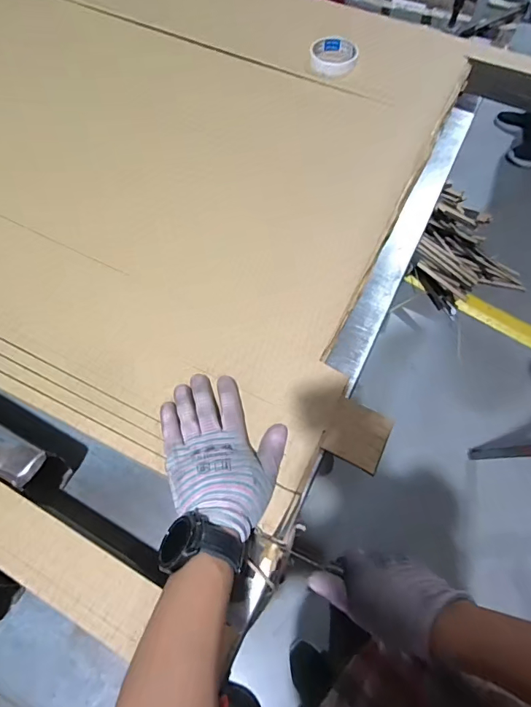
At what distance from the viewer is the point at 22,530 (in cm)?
39.8

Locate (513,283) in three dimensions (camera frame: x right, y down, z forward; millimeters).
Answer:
(955, -268, 1598)

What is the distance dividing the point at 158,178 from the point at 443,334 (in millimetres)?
1217

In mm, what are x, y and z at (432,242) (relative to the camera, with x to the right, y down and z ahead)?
(658, -439, 1641)

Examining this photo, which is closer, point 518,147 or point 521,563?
point 521,563

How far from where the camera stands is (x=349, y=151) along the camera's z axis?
70.3cm

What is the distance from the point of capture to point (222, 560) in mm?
334

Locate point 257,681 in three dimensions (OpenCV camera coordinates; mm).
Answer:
(-21, 825, 1044)

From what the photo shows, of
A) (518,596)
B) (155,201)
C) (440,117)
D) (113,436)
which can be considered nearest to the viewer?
(113,436)

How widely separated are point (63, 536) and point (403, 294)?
1447 mm

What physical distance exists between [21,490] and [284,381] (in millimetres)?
287

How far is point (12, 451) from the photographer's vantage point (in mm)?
415

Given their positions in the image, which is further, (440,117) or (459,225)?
(459,225)

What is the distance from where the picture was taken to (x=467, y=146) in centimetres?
206.9

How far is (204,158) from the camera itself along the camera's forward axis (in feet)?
2.178

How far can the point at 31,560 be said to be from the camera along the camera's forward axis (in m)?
0.385

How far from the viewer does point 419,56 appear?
2.396 ft

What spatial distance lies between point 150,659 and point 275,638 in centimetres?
98.4

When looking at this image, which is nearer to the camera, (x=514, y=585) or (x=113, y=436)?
(x=113, y=436)

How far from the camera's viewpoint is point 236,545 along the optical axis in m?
0.354

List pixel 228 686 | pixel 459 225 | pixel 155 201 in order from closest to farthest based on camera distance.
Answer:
pixel 228 686 < pixel 155 201 < pixel 459 225

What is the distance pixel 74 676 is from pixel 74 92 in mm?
738

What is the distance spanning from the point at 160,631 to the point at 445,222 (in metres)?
1.717
